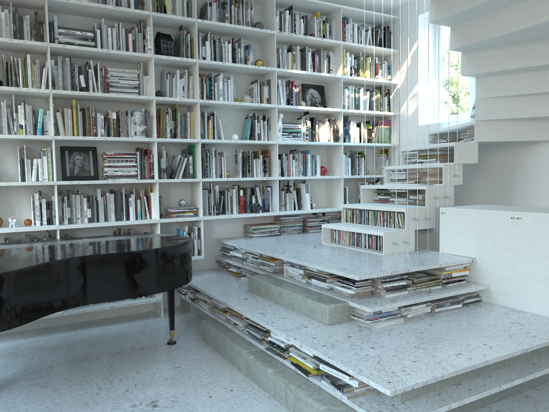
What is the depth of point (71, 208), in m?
4.136
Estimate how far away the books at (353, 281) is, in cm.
321.5
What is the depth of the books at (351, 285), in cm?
322.1
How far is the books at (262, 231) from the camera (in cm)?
508.7
